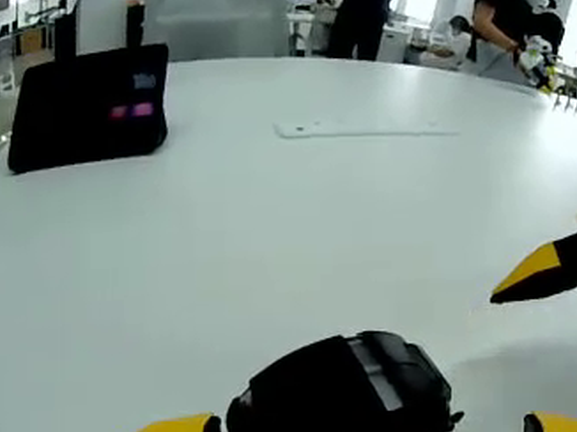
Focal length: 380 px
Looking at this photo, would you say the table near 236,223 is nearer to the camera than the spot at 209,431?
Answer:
No
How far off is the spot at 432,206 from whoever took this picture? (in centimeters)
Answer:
38 centimetres
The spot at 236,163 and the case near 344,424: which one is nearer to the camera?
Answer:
The case near 344,424
